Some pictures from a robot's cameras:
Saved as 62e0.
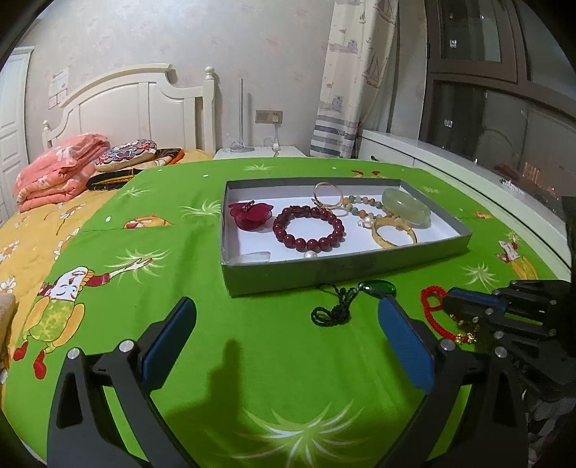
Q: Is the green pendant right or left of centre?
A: right
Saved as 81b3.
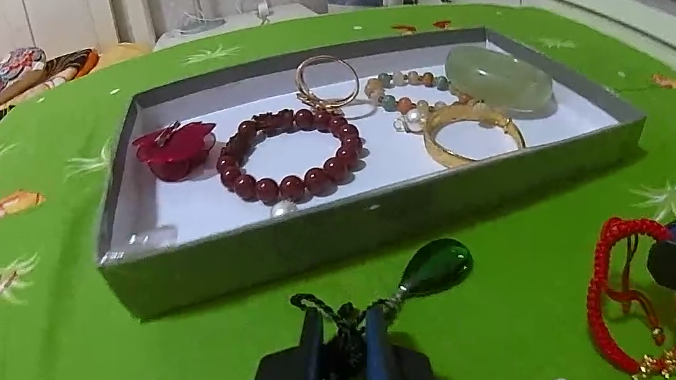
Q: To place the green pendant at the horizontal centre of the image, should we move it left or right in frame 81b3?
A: left
